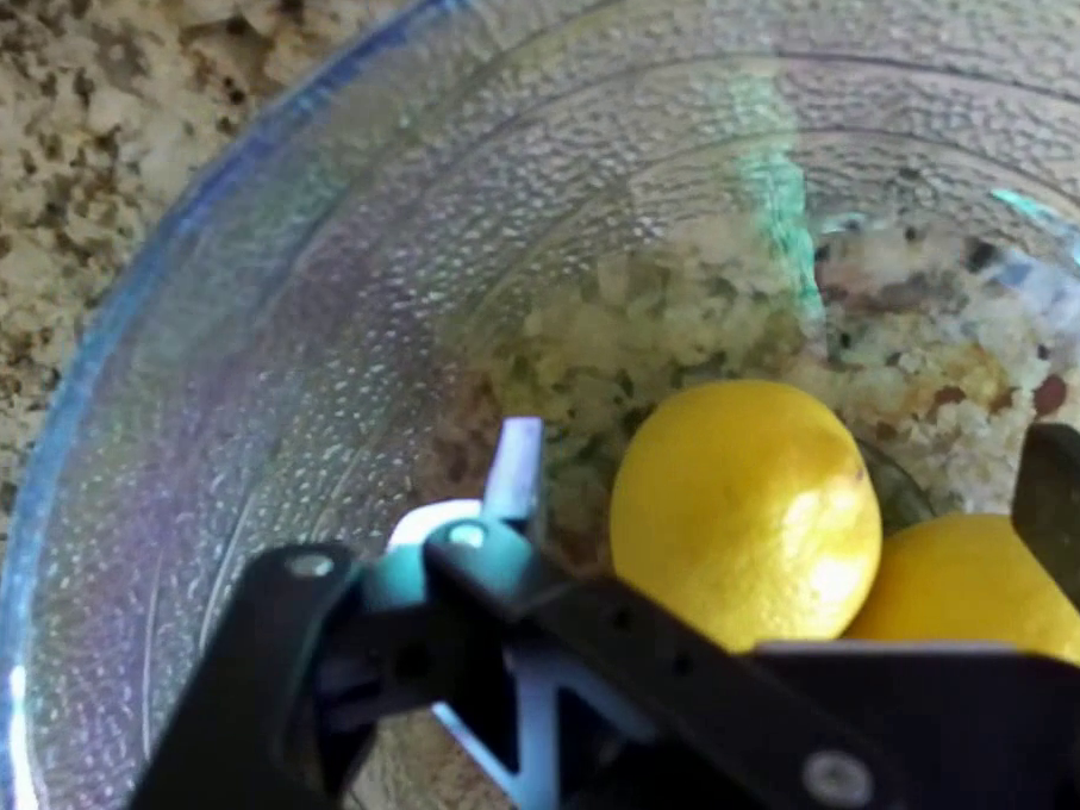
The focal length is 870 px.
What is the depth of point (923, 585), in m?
0.193
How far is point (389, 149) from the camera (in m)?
0.149
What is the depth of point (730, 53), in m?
0.162
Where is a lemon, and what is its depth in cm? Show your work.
Location: (745, 516)
Endpoints: (636, 434), (868, 588)
Apparent span = √((868 - 636)² + (588 - 434)²) = 278 px
Real span ≈ 5.9 cm
Depth = focal length × real span / apparent span = 870 × 5.9 / 278 = 18.5 cm
